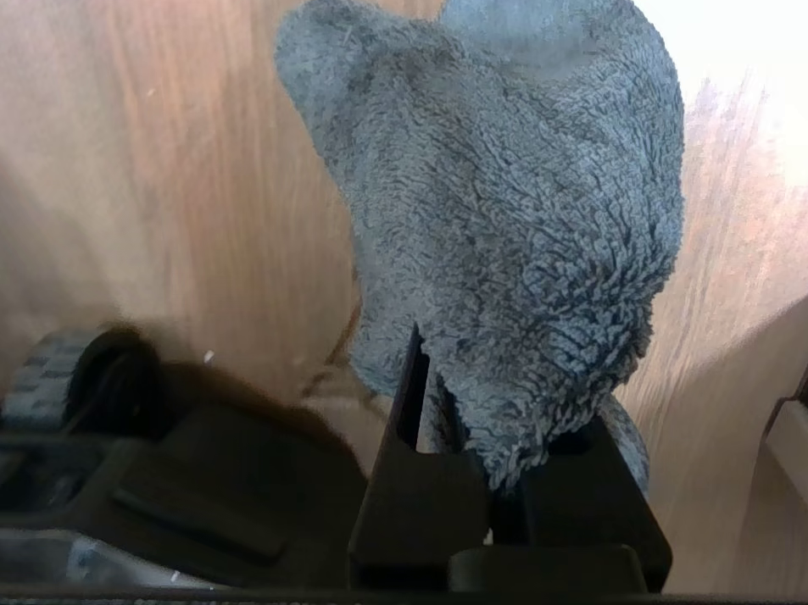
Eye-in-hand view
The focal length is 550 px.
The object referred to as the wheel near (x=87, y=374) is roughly 12.5 cm long.
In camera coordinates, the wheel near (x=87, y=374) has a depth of 44.9 cm.
